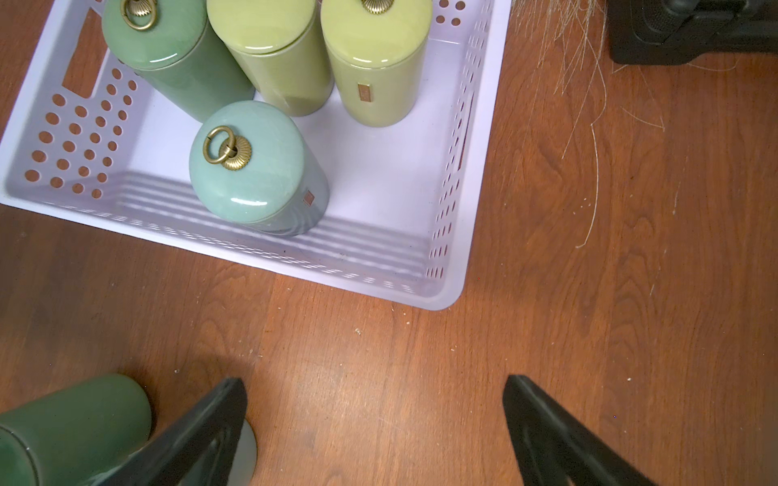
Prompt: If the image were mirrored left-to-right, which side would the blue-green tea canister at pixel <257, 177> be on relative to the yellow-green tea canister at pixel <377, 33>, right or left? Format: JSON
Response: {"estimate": "right"}

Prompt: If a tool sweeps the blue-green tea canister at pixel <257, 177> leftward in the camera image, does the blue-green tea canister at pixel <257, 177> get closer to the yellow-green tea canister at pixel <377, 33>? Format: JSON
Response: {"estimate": "no"}

